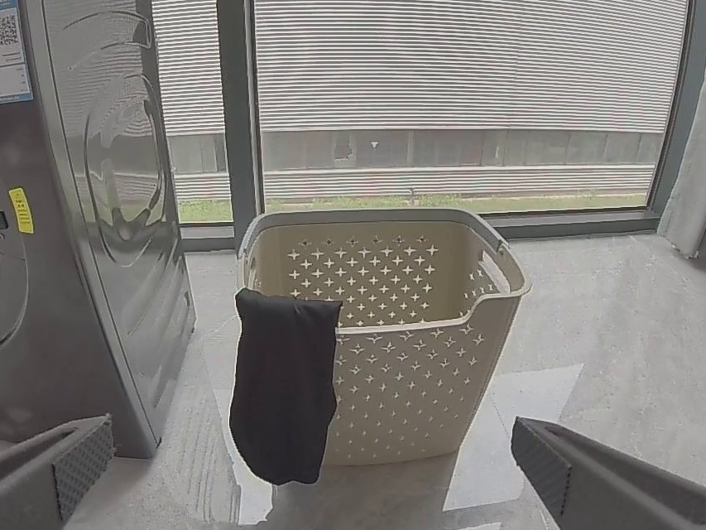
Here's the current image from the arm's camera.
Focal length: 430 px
The horizontal direction the dark cloth near (285, 399) must move in the image to reach the laundry basket near (429, 284) is right.
the laundry basket near (429, 284) is the destination; in depth from the camera, the dark cloth near (285, 399) goes farther
The way the dark cloth near (285, 399) must go, vertically in the frame, to land at the laundry basket near (429, 284) is up.
